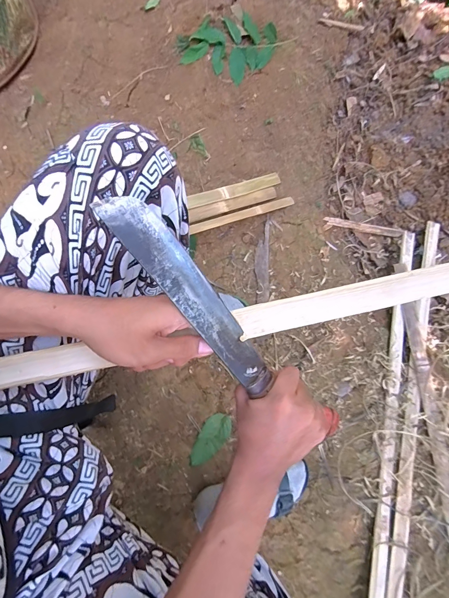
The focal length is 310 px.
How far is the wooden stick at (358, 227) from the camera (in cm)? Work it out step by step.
Opposite edges: (323, 220), (402, 234)
True size ≈ 22.7 cm
Size in pixels = √((402 − 323)² + (234 − 220)²) = 80 px
Depth = focal length × true size / size in pixels = 310 × 22.7 / 80 = 88.0 cm
